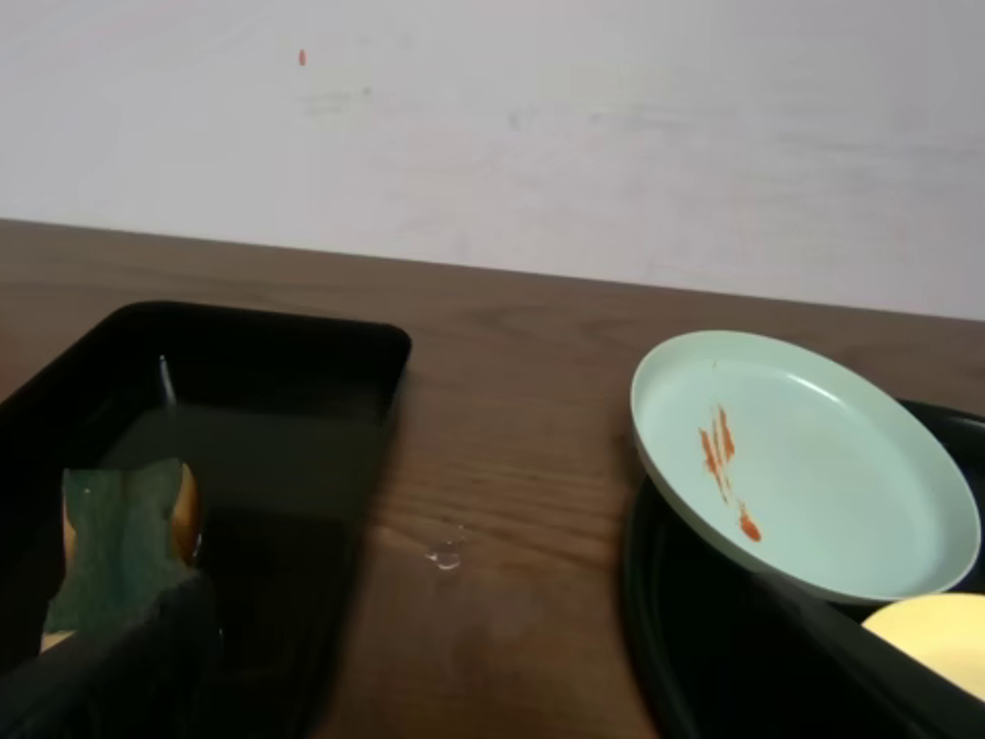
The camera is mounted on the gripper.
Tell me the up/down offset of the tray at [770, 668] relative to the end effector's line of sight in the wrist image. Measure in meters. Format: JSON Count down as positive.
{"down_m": 0.001}
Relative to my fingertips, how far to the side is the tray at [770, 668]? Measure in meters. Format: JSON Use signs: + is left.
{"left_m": -0.039}
